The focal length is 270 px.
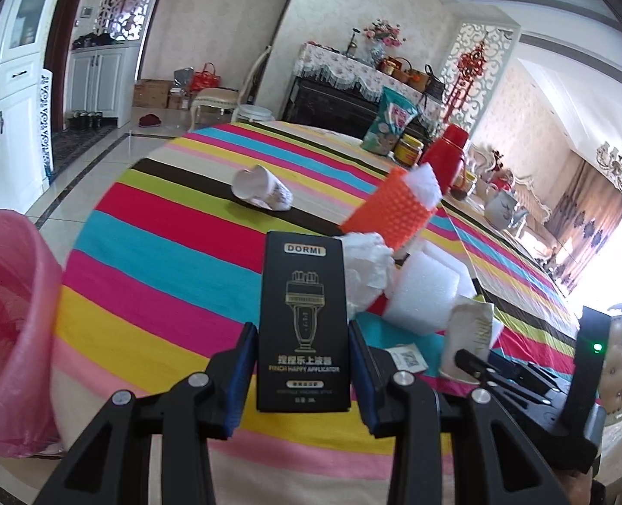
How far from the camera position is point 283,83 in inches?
89.49

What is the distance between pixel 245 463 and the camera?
128mm

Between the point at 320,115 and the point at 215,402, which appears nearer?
the point at 215,402

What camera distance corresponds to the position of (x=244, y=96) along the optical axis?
2.447 m

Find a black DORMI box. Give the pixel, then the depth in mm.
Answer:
(303,317), 114 mm

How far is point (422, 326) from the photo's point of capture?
0.244m

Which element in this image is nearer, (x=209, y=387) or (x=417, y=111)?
(x=209, y=387)

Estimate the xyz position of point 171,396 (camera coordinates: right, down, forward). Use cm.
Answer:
(-4.2, 4.3, 6.3)

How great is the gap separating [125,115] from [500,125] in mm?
4980

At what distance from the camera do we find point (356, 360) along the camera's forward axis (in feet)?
0.317

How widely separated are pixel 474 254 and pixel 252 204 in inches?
19.78

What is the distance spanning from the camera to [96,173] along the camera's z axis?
57.52 inches

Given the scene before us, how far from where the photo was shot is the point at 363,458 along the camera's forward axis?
154mm

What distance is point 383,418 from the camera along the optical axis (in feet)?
0.212

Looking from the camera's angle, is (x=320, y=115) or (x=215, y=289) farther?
(x=320, y=115)

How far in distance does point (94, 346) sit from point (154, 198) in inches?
8.35

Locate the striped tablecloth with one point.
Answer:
(164, 248)

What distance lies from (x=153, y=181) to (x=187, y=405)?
354 millimetres

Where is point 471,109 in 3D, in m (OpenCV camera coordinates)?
(1.560, -1.399, 1.962)
